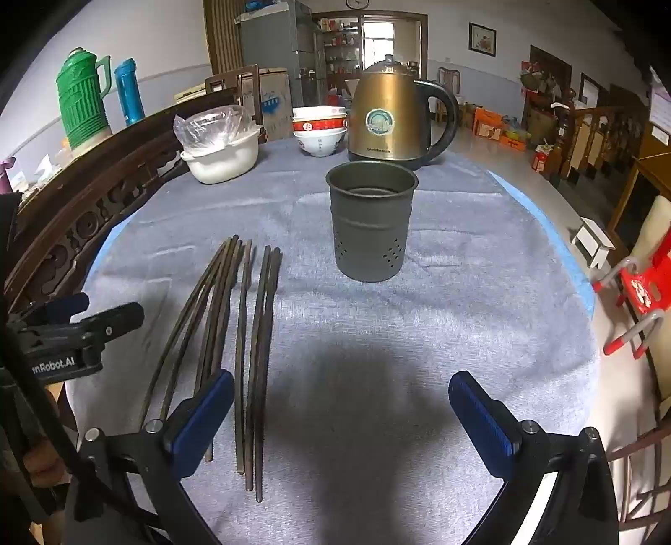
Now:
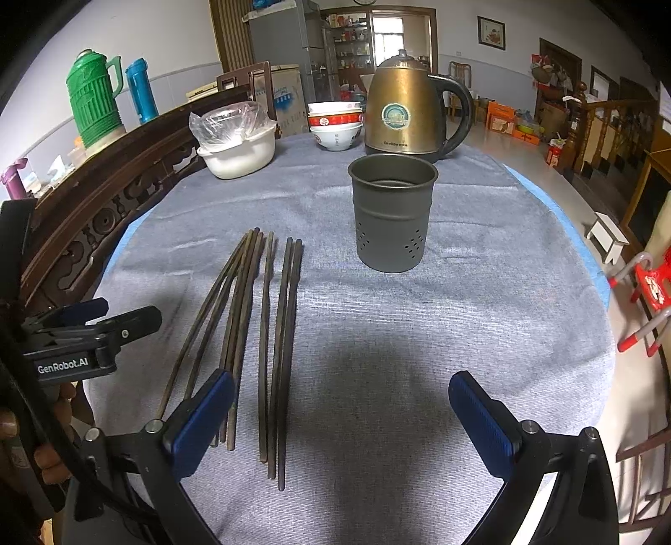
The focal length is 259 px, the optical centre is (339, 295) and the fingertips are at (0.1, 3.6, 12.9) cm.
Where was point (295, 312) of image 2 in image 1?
[271, 322]
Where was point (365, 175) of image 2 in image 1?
[344, 183]
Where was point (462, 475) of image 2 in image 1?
[441, 487]
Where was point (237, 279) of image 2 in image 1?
[215, 288]
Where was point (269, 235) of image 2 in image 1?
[247, 243]
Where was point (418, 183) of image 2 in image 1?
[397, 191]
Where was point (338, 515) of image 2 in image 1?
[315, 527]
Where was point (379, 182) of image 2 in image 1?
[357, 191]
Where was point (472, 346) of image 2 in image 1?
[451, 357]
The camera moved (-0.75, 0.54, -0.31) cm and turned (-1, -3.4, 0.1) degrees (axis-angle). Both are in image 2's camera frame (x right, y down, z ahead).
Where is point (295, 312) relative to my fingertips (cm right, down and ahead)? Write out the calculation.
Same point in image 1: (271, 322)
Lens distortion: small
Corrected for the turn = (271, 322) rotated by (1, 3.4, -0.1) degrees = (287, 317)
Parallax in x = 287 - 295 = -8 px, too small to triangulate
Depth ≈ 24.2 cm
Right of the camera = (x - centre x) * depth / focal length = (295 - 339) * 24.2 / 259 = -4.1 cm
Down from the camera = (y - centre y) * depth / focal length = (312 - 295) * 24.2 / 259 = 1.6 cm
Offset = (right, down, depth) - fingertips = (-4.1, 1.6, 24.2) - (0.1, 3.6, 12.9) = (-4.2, -2.0, 11.3) cm
If I closed now, would that point be between the fingertips? no
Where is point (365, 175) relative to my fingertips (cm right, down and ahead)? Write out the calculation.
Same point in image 1: (344, 183)
Lens distortion: small
Corrected for the turn = (344, 183) rotated by (1, 3.4, -0.1) degrees = (359, 177)
Parallax in x = 359 - 365 = -6 px, too small to triangulate
Depth ≈ 23.7 cm
Right of the camera ≈ 2.6 cm
Down from the camera ≈ -12.0 cm
Offset = (right, down, depth) - fingertips = (2.6, -12.0, 23.7) - (0.1, 3.6, 12.9) = (2.5, -15.6, 10.8) cm
If I closed now, would that point be between the fingertips? no
